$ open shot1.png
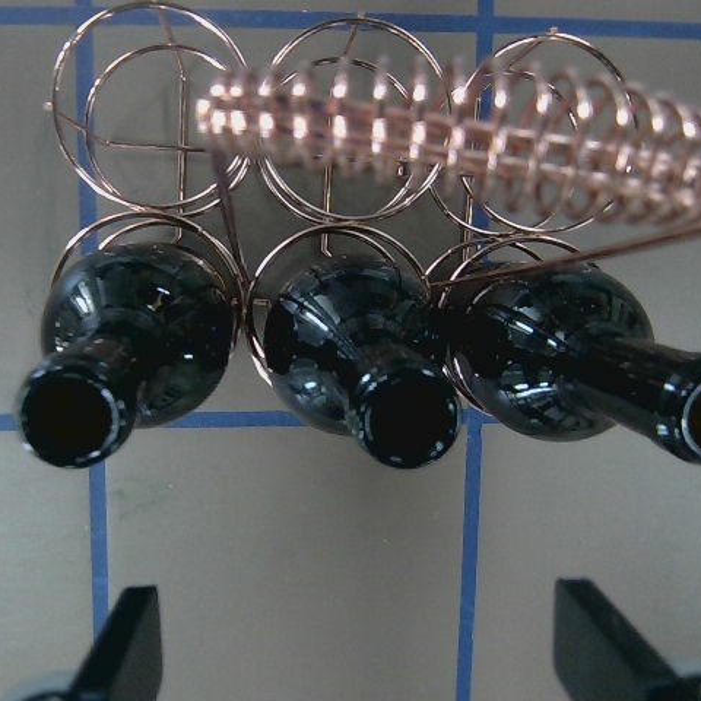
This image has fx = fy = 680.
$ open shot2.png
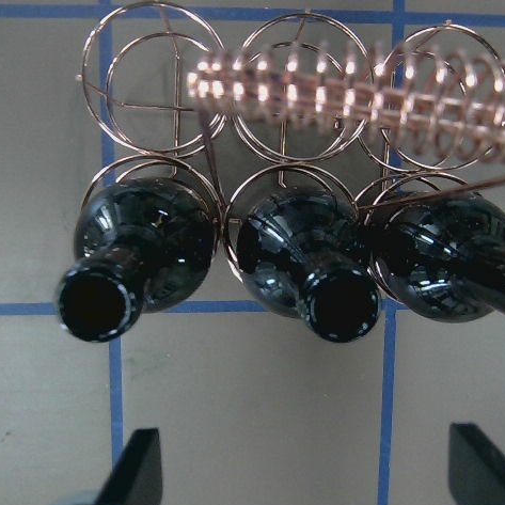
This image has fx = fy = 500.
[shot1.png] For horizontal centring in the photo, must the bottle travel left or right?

right

